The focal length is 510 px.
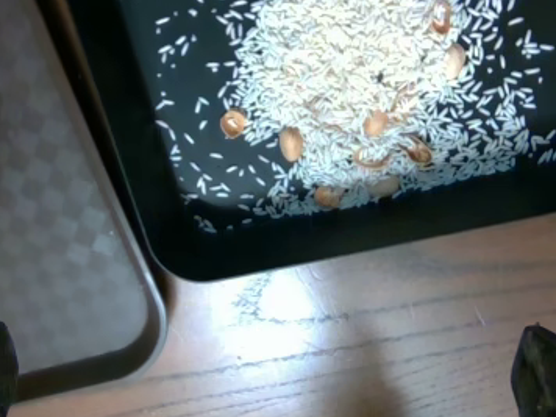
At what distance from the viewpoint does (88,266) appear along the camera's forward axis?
0.30 metres

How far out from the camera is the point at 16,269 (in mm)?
298

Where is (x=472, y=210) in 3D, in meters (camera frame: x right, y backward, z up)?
(0.097, -0.257, 0.000)

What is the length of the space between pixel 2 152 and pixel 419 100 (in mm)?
225

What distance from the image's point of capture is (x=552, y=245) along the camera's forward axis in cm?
28.2

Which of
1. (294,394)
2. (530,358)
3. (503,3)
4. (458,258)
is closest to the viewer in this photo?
(530,358)

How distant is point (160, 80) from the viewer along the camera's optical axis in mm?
256

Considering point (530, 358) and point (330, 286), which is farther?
point (330, 286)

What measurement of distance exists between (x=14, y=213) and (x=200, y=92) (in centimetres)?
13.1

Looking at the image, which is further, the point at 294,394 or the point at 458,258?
the point at 294,394

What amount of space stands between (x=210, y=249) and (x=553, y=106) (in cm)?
19.0

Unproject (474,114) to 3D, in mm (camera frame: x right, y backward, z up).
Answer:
(98, -255, 47)

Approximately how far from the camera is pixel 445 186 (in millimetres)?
268

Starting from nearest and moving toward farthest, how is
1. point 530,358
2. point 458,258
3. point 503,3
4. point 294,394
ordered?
point 530,358 → point 503,3 → point 458,258 → point 294,394

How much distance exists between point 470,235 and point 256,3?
0.17 metres

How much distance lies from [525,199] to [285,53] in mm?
138

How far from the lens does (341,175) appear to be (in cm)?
26.8

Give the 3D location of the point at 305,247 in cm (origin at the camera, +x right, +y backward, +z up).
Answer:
(1.4, -26.3, -2.0)

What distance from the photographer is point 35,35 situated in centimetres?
25.0

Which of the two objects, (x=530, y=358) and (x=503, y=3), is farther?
(x=503, y=3)

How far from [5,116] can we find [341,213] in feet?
0.62

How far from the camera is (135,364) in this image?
31.1cm

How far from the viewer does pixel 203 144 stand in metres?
0.27
